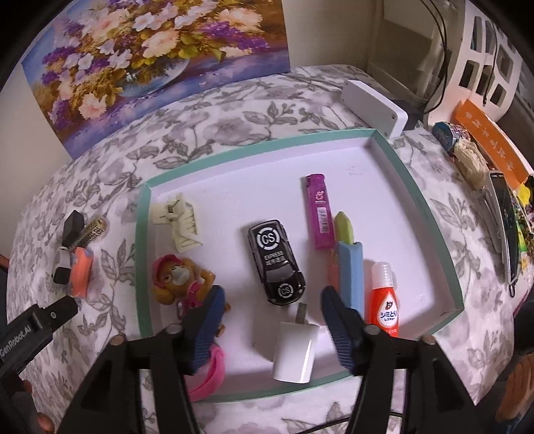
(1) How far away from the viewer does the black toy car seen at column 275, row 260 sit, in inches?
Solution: Its depth is about 5.9 in.
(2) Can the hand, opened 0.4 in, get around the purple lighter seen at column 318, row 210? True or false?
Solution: false
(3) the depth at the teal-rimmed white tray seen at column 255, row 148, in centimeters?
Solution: It's roughly 20.2 cm from the lens.
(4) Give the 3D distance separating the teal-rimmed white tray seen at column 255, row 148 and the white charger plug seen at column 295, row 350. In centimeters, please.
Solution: Around 18.9 cm.
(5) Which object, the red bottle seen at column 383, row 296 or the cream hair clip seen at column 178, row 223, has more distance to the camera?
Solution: The cream hair clip.
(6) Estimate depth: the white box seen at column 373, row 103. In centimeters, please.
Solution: Around 21.4 cm.
